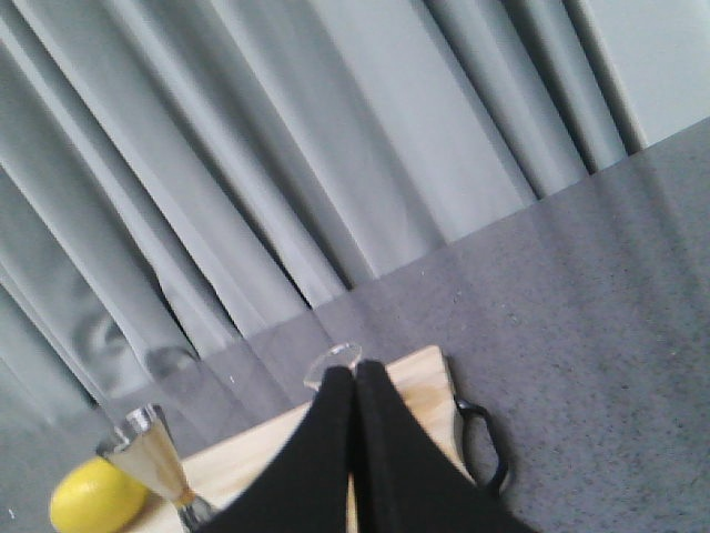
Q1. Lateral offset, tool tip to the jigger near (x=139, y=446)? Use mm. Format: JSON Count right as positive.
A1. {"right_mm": -136}

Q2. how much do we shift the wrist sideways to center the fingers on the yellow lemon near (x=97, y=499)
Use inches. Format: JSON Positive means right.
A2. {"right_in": -8.3}

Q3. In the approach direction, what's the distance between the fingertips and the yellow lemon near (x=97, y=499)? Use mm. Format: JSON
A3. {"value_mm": 251}

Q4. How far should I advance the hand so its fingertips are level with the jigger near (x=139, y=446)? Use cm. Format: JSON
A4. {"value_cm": 18.2}

